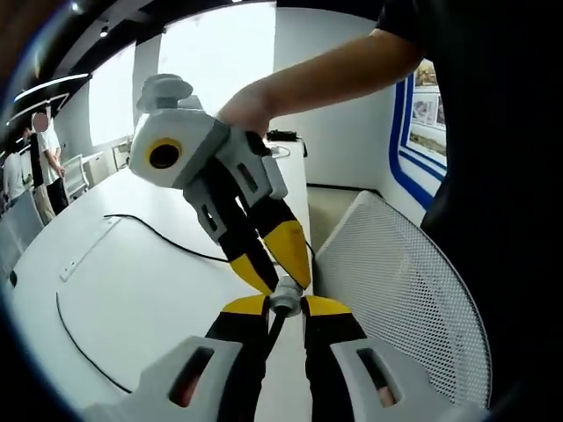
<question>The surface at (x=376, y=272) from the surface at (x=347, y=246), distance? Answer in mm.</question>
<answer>Around 73 mm, point to point.</answer>
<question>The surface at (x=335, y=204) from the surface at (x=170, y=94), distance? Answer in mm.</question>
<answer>Around 2269 mm, point to point.</answer>
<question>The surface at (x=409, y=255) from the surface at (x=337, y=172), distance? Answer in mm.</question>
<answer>Around 2307 mm, point to point.</answer>
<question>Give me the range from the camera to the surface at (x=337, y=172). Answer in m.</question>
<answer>Looks like 2.349 m.</answer>
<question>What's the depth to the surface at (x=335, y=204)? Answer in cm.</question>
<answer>The depth is 224.8 cm.</answer>
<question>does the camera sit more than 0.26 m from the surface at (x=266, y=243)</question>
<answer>no</answer>
